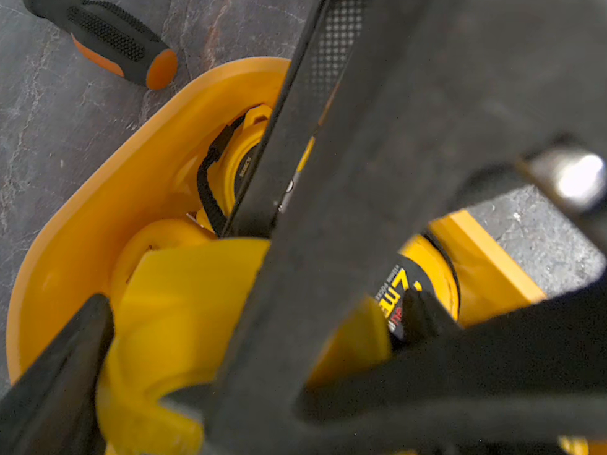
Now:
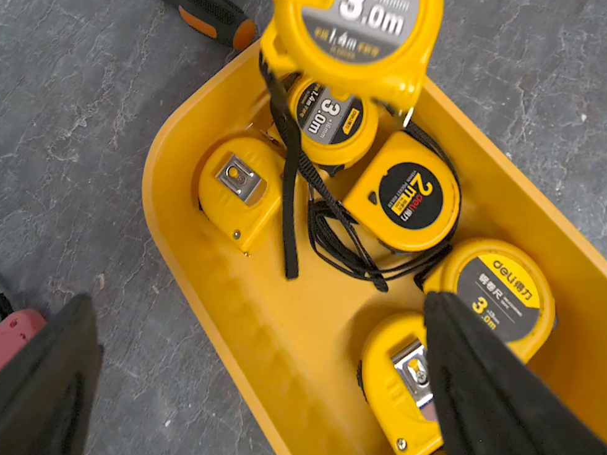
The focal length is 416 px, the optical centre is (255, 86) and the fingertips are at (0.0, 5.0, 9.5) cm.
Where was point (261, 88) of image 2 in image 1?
[189, 148]
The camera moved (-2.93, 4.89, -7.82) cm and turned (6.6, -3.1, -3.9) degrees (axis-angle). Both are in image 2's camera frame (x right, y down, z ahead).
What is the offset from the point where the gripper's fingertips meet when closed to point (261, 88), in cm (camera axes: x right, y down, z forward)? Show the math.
In image 1: (189, 148)
Lens distortion: small
Without the rotation = (189, 148) rotated by (-6.6, 3.1, 3.9) degrees = (205, 193)
Parallax in y = 193 - 88 = 105 px
Pixels from centre = 193 - 86 = 107 px
Depth = (focal length × move down - pixels from centre × move ahead) / parallax = (416 × 4.89 - 107 × (-7.82)) / 105 = (2034.24 - (-836.74)) / 105 = 2870.98 / 105 = 27.3 cm
Right of the camera = (x - centre x) × depth / focal length = (261 - 255) × 27.3 / 416 = 0.4 cm
Down from the camera = (y - centre y) × depth / focal length = (88 - 86) × 27.3 / 416 = 0.1 cm
Offset = (right, down, depth) - fingertips = (0.4, 0.1, 27.3) - (0.0, 5.0, 9.5) = (0.4, -4.9, 17.8) cm
Would closing now pinch that exact spot? no
